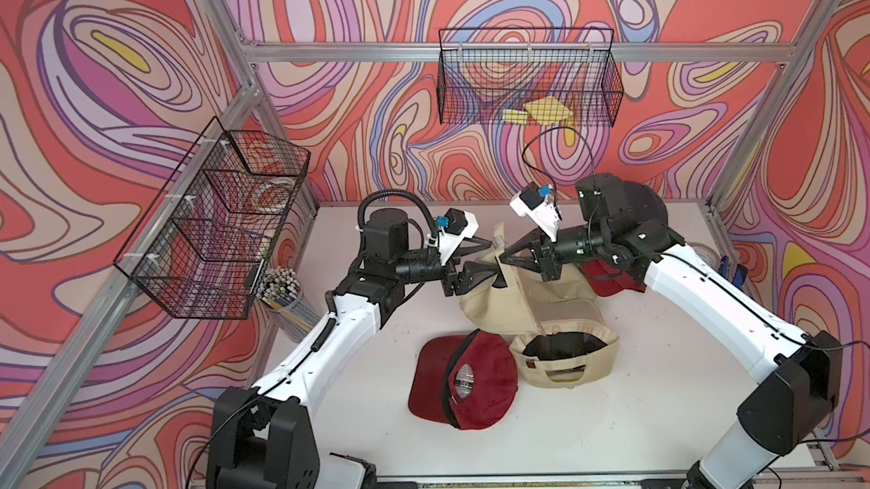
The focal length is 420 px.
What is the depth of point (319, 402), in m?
0.48
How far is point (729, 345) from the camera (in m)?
0.50
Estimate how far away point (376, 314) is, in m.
0.58
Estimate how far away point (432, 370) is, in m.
0.89
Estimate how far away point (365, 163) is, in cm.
116.4
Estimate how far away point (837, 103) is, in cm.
82.2
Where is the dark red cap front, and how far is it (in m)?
(470, 381), 0.890 m
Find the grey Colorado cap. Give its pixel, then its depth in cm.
(625, 202), 60.7 cm
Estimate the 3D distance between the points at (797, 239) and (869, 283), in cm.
20.4
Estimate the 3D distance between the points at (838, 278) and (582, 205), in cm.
58.3
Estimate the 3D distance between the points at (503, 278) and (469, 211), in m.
0.14
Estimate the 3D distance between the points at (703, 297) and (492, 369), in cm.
49.1
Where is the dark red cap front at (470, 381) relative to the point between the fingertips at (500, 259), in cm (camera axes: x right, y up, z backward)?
-6.2, -26.4, -17.1
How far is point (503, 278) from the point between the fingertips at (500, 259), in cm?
3.4
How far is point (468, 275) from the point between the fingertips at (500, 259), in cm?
7.3
